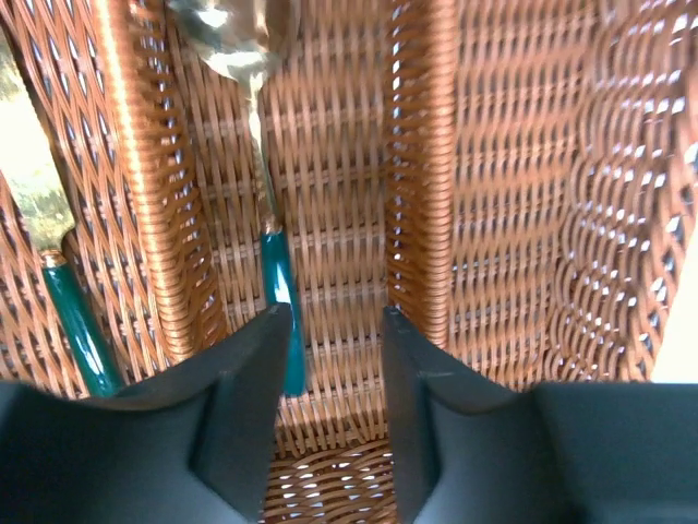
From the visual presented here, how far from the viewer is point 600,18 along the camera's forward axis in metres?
0.172

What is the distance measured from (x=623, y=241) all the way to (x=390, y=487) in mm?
159

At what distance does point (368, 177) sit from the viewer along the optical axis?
0.181 meters

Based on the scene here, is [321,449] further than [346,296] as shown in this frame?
Yes

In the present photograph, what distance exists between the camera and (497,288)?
218 millimetres

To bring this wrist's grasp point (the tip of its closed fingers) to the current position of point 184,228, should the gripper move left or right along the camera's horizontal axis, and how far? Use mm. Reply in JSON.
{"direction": "left", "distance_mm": 51}

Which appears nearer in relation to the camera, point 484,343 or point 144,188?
point 144,188

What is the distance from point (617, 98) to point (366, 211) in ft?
0.363

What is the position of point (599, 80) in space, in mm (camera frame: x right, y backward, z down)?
(104, -177, -77)

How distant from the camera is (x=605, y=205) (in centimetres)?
18.5

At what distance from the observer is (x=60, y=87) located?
14.4cm

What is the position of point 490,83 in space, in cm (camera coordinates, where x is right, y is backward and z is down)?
(5.9, -17.6, -7.6)

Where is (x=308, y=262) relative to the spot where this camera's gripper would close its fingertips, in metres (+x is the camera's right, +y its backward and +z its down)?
(-0.012, -0.039, -0.018)

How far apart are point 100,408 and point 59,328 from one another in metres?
0.164

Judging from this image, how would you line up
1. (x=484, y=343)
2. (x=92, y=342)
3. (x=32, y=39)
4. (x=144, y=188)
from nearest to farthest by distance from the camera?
(x=144, y=188), (x=32, y=39), (x=92, y=342), (x=484, y=343)

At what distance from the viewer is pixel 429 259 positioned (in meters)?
0.145

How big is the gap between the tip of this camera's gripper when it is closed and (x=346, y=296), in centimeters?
5.1

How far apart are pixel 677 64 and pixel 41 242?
23.5 cm

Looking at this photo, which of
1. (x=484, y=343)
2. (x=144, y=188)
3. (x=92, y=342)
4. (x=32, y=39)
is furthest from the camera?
(x=484, y=343)

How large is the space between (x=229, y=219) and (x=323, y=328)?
6.7 cm

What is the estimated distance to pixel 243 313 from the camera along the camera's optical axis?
193mm

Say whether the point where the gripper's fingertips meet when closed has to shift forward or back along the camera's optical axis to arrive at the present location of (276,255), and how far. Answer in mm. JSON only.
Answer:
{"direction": "forward", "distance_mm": 27}

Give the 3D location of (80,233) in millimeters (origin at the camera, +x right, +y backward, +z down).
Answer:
(-103, -163, -13)

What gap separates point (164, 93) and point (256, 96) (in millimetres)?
34

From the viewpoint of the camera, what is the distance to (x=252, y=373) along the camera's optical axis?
3.76 inches

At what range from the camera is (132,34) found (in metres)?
0.105

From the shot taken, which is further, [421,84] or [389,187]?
[389,187]
